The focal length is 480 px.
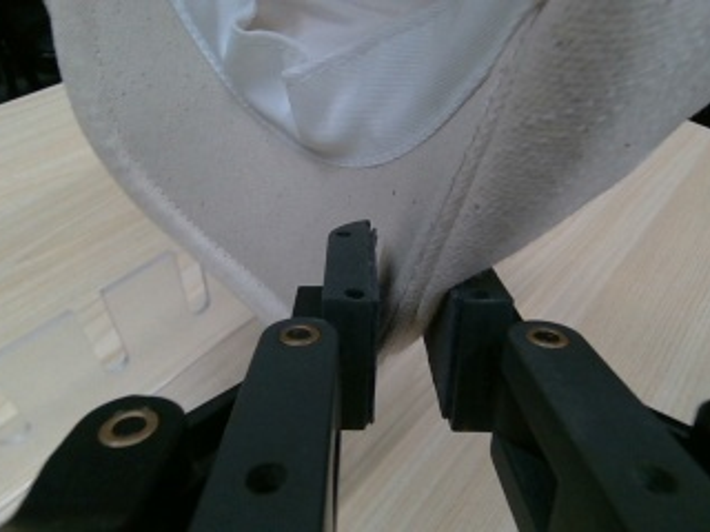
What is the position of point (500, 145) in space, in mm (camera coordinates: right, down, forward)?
(22, -18, 71)

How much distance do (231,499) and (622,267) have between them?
0.28m

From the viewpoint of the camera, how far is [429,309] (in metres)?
0.09

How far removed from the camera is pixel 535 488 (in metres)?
0.07

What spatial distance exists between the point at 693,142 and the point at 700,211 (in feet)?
0.28

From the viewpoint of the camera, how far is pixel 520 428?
0.07 m

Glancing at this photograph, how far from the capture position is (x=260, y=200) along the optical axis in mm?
183

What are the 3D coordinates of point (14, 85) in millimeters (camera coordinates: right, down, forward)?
(-787, -418, 1124)

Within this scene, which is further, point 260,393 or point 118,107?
point 118,107

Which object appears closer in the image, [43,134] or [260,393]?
[260,393]

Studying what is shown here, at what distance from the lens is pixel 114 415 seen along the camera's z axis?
6.1cm

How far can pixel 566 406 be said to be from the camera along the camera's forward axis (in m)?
0.06

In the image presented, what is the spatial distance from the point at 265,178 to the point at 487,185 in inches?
4.78

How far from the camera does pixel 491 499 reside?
0.19 m

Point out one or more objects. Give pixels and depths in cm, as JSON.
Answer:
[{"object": "canvas", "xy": [231, 145], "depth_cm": 18.9}]

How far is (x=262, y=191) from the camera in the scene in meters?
0.18

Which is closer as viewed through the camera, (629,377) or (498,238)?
(498,238)

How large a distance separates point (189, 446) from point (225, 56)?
16.0cm
